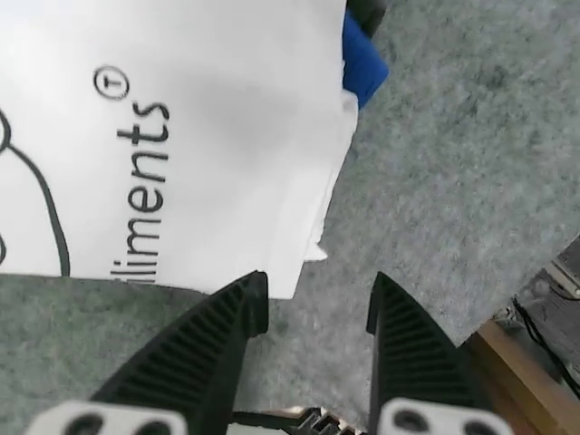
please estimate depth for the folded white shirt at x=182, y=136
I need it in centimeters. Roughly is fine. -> 15
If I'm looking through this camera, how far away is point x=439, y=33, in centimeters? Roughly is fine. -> 21
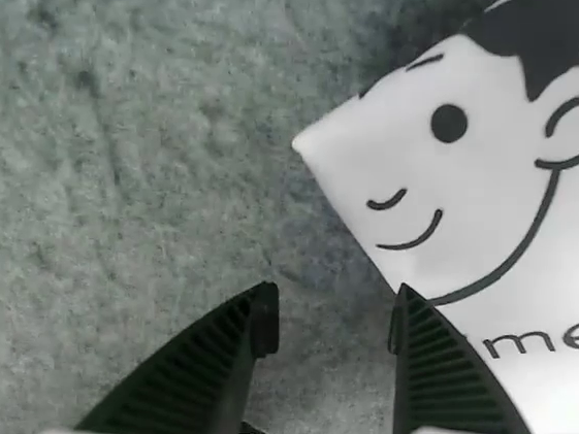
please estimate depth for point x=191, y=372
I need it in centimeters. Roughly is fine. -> 10
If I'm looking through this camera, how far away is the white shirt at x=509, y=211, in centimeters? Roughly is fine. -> 12
